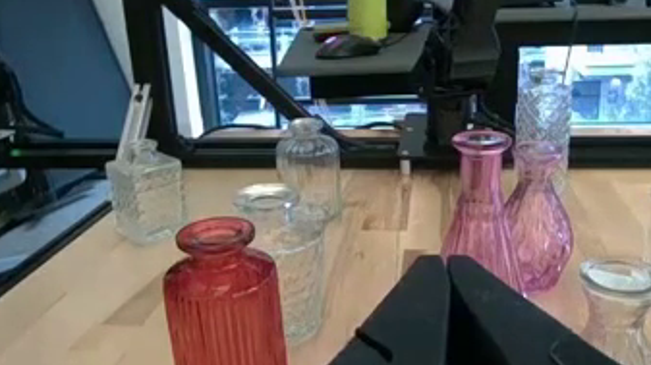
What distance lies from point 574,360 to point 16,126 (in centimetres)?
93.2

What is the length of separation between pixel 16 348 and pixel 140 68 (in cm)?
40.6

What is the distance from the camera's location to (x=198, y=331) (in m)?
0.282

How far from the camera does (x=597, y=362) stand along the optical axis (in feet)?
0.212

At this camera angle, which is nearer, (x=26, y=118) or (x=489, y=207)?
(x=489, y=207)

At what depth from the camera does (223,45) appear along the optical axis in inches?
28.67

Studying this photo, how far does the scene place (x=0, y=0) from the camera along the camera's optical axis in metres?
2.860

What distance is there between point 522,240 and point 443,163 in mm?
293

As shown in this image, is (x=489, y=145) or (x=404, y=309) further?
(x=489, y=145)

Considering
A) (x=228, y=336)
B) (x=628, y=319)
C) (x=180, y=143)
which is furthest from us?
(x=180, y=143)

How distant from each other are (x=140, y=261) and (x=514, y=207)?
326 millimetres

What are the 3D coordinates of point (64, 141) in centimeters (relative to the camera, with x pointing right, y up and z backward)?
(-34.9, 5.5, -88.7)

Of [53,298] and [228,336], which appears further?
[53,298]

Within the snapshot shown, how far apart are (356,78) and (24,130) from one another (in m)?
0.497

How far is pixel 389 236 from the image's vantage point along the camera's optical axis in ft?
1.904

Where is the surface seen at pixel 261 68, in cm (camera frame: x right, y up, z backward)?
(-7.2, 13.3, -74.4)

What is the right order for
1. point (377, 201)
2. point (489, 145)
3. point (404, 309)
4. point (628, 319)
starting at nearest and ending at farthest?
point (404, 309), point (628, 319), point (489, 145), point (377, 201)

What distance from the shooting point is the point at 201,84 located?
10.465 ft

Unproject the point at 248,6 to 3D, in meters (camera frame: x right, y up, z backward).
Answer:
(-0.422, 0.989, -3.577)

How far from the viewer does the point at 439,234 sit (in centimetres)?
57.6

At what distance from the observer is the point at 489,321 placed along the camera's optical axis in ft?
0.250

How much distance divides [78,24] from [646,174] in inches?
129.38

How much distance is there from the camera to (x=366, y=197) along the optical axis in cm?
68.1
